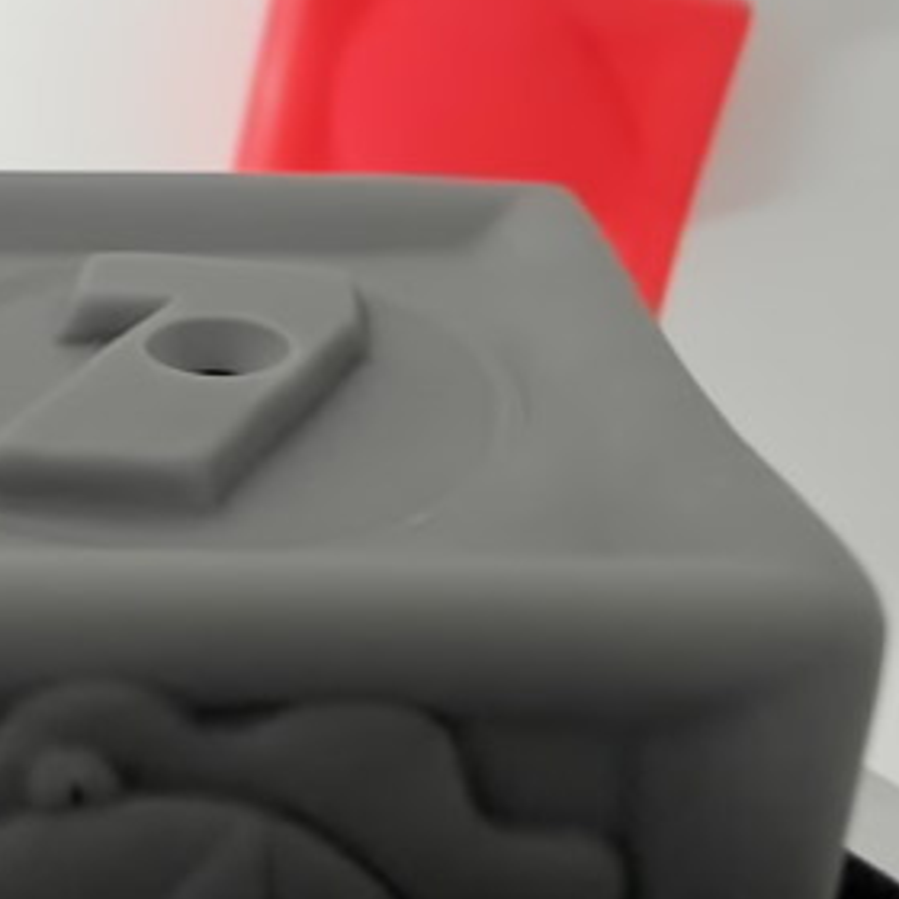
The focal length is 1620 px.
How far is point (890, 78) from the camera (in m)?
0.252
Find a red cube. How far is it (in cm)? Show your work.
Location: (467, 43)
Edge pixels: (273, 6), (707, 144)
Size in the image = √((707 − 273)² + (144 − 6)²) = 455 px
Actual size ≈ 5.6 cm
Depth = focal length × actual size / size in the image = 1620 × 5.6 / 455 = 19.9 cm
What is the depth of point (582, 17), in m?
0.197
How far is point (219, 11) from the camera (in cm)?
24.9
